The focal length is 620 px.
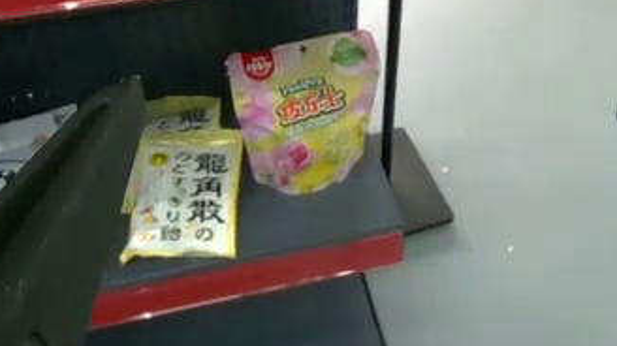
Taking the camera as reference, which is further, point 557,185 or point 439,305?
point 557,185

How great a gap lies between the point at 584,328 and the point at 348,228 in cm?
79.9

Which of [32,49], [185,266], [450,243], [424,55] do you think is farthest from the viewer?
[424,55]

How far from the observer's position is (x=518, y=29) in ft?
6.571

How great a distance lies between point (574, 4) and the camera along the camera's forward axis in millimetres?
2086

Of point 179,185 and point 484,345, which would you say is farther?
point 484,345

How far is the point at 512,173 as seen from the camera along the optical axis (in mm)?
1598

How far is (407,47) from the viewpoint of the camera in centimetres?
194.4

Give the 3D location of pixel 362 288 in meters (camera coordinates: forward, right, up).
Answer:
(1.190, 0.103, -0.217)

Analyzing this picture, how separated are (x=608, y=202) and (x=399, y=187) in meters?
0.535

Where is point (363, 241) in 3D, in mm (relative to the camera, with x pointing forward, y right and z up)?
(775, 70, -84)

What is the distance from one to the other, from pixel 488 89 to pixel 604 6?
0.654 meters

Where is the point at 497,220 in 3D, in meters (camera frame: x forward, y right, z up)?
(1.499, 0.460, -0.115)

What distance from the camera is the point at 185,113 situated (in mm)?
875

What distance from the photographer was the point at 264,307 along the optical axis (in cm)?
116.8

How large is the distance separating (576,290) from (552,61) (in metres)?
0.824

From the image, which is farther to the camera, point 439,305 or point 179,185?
point 439,305

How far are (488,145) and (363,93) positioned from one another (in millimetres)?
1017

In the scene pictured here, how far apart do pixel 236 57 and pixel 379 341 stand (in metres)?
0.652

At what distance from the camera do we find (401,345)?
1.296 m

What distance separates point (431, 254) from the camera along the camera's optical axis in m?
1.440

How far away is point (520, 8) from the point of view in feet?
6.795

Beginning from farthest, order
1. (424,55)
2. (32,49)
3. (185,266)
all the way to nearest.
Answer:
(424,55), (32,49), (185,266)
